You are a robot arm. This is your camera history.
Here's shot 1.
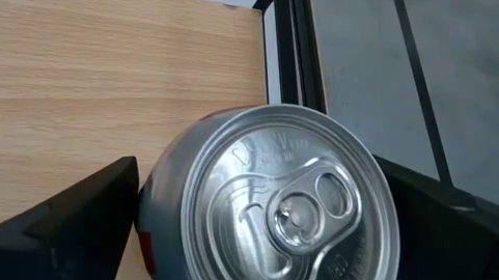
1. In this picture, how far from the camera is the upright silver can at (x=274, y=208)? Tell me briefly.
It's about 3.1 inches away.
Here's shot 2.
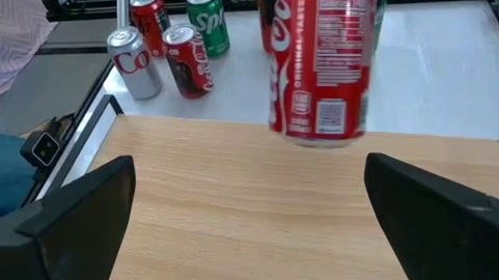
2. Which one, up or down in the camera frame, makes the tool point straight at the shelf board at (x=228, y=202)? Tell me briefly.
Direction: down.
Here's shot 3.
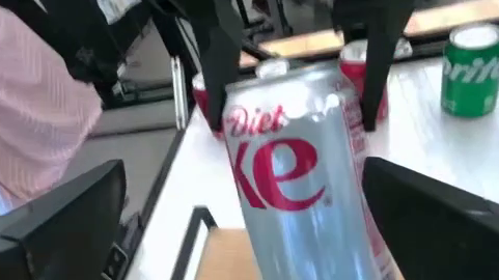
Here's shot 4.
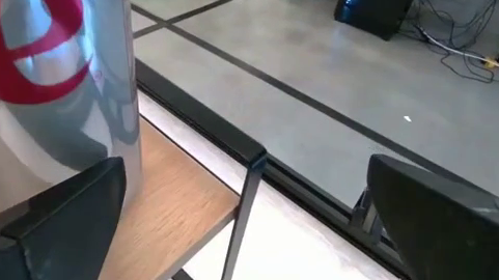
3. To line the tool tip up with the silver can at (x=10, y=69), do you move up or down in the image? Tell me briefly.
Up from the camera's view.
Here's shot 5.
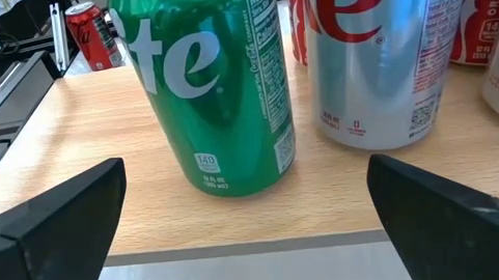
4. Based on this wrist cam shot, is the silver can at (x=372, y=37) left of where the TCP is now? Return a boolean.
false
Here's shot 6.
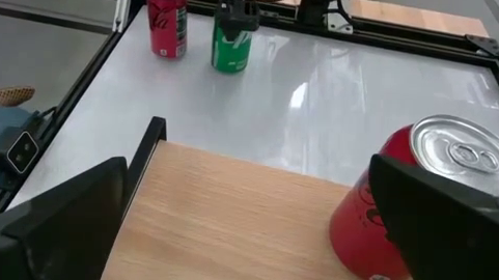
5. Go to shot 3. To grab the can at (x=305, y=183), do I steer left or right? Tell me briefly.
For the can at (x=305, y=183), it's right.
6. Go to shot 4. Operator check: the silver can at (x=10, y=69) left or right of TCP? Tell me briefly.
Left for the silver can at (x=10, y=69).
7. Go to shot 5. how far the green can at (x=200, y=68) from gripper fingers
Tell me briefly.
1.7 inches from the fingertips.
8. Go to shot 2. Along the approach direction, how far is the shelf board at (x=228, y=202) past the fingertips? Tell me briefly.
Close to 6.3 inches.
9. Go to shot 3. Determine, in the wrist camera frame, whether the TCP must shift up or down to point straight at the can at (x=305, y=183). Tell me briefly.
Down, in its own frame.
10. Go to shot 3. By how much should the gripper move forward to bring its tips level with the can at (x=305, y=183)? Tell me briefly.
Roughly 0.8 inches.
